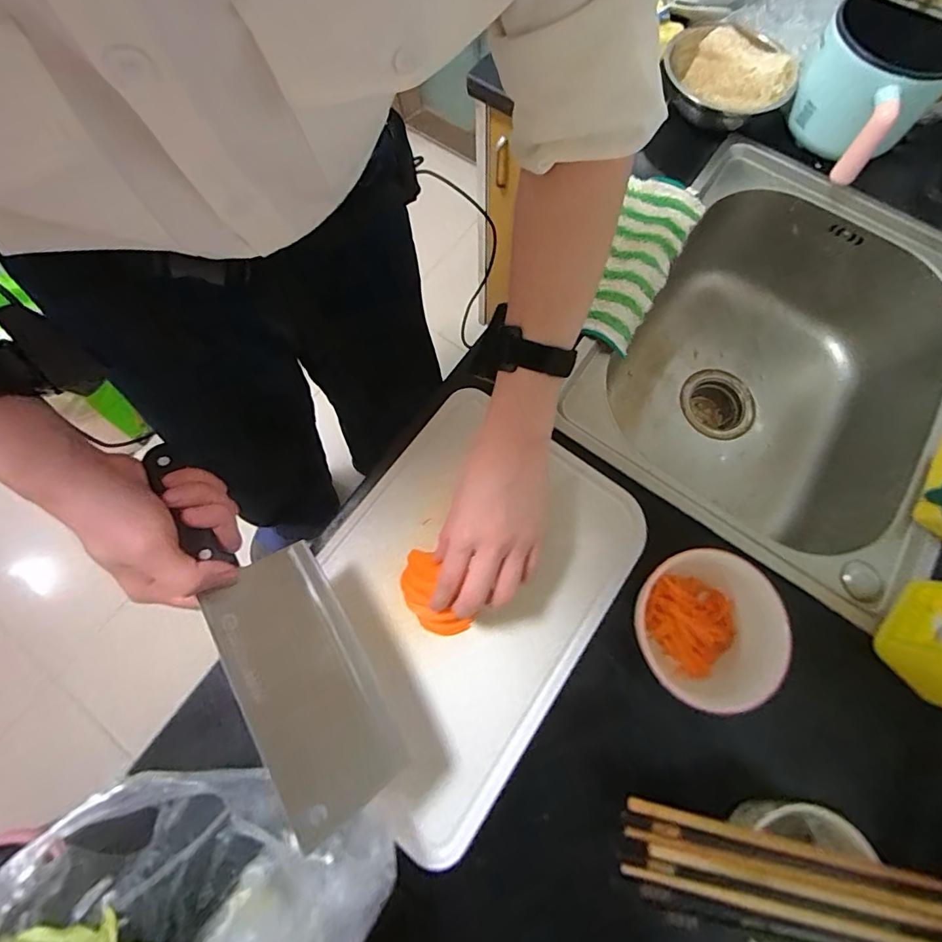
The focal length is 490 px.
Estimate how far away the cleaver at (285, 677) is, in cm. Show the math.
Edge pixels: (245, 565), (354, 816)
Real span ≈ 19.8 cm
Apparent span = sqrt((354 - 245)^2 + (816 - 565)^2) = 274 px
Depth = focal length * real span / apparent span = 490 * 19.8 / 274 = 35.4 cm
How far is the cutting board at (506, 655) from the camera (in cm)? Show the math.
Edge pixels: (614, 482), (400, 848)
Real span ≈ 38.4 cm
Apparent span = sqrt((614 - 400)^2 + (848 - 482)^2) = 424 px
Depth = focal length * real span / apparent span = 490 * 38.4 / 424 = 44.4 cm
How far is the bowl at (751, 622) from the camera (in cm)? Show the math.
Edge pixels: (714, 549), (714, 715)
Real span ≈ 13.9 cm
Apparent span = 715 - 549 = 166 px
Depth = focal length * real span / apparent span = 490 * 13.9 / 166 = 41.0 cm
